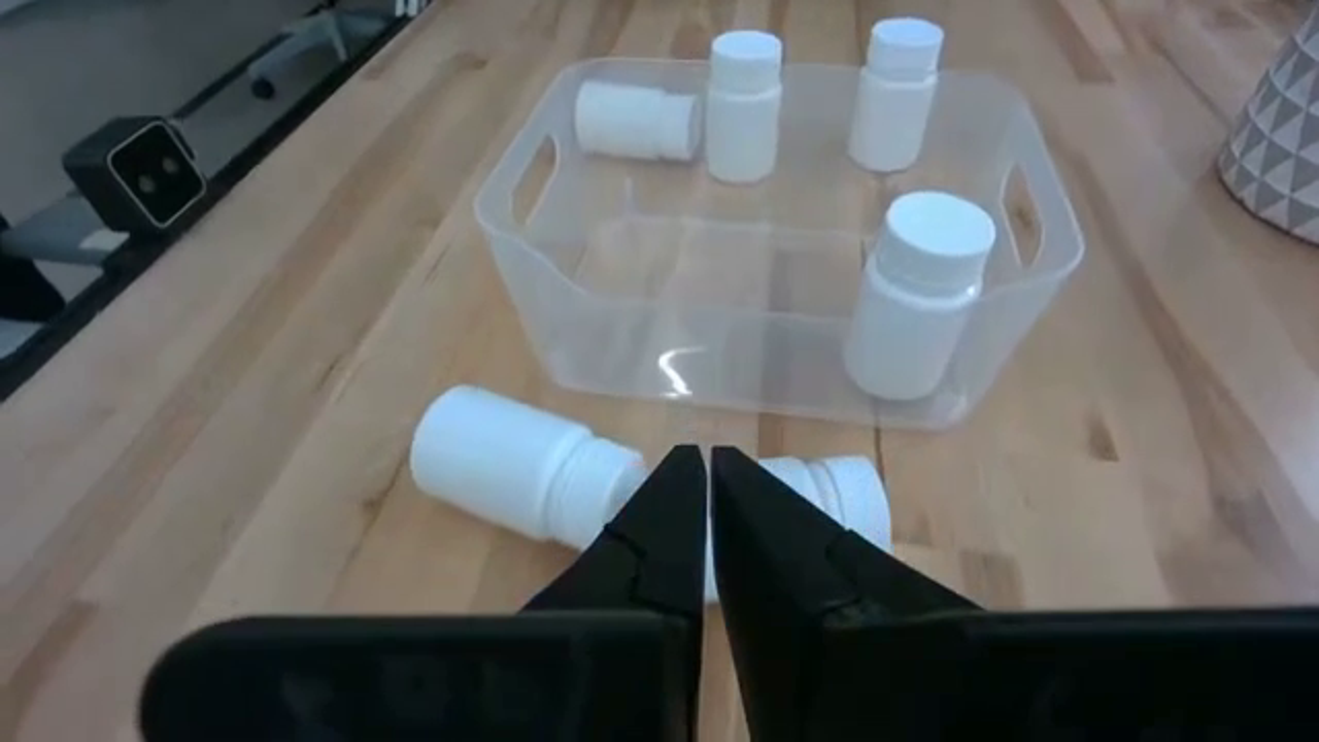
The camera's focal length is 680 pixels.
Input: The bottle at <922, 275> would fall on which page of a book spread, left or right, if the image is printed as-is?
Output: right
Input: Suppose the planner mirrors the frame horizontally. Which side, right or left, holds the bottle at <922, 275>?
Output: left
